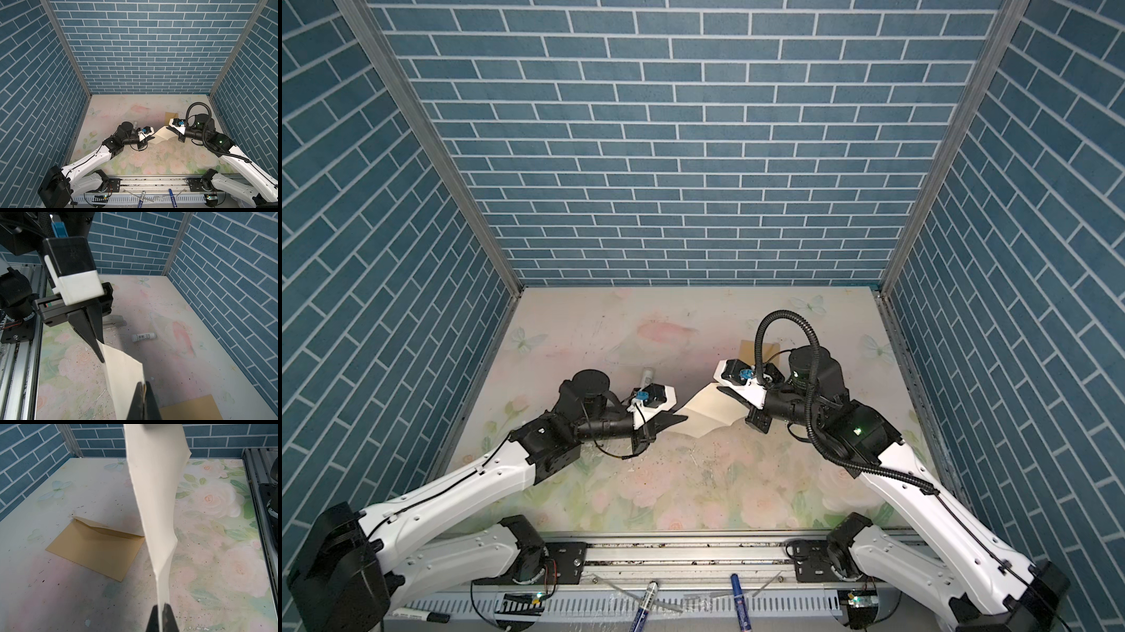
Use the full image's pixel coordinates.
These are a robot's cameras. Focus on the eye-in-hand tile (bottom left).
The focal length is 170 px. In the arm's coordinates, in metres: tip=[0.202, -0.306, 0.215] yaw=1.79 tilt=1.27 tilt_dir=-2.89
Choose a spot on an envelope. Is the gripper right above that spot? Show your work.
Envelope: pixel (96, 549)
Where the gripper would land: (158, 612)
Offset right in the picture ≈ -0.167 m
Offset up in the picture ≈ 0.199 m
Picture right, in the arm's axes = (cos(yaw), sin(yaw)) = (cos(1.79), sin(1.79)) = (-0.217, 0.976)
Picture up, in the arm's axes = (-sin(yaw), cos(yaw)) = (-0.976, -0.217)
Move = offset right * picture right + offset up * picture up = -0.167 * (-0.217, 0.976) + 0.199 * (-0.976, -0.217) = (-0.158, -0.206) m
New position = tip + move = (0.202, -0.306) + (-0.158, -0.206) = (0.044, -0.512) m
Length of the move = sqrt((-0.158)^2 + (-0.206)^2) = 0.260 m
Lined up (within 0.02 m)? 0.260 >= 0.02, so no
